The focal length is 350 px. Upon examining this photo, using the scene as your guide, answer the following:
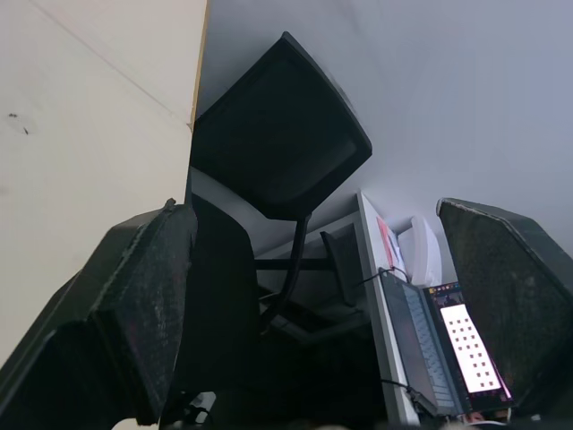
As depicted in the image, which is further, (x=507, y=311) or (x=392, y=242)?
(x=392, y=242)

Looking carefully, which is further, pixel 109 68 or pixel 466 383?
pixel 466 383

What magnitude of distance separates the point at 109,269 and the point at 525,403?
8.2 centimetres

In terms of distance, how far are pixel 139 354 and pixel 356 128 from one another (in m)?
0.83

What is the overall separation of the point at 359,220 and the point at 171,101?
28.03 inches

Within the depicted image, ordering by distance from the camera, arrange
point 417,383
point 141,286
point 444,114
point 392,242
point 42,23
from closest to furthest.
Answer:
point 141,286 → point 42,23 → point 417,383 → point 444,114 → point 392,242

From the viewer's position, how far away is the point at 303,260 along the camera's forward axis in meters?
0.99

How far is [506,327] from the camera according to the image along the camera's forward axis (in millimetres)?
70

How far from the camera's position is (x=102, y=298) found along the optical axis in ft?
0.19

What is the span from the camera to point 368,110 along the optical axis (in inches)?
34.42

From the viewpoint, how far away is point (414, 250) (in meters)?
1.03

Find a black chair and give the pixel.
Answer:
(277, 134)

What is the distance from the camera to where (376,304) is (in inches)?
32.46

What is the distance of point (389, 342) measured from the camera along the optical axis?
74.8 cm

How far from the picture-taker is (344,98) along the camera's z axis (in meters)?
0.87

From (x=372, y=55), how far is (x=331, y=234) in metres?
0.49

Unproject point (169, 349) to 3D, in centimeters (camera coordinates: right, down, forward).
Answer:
(-2.6, 3.0, 7.7)

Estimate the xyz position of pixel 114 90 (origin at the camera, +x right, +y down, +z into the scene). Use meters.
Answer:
(-0.156, -0.113, 0.316)
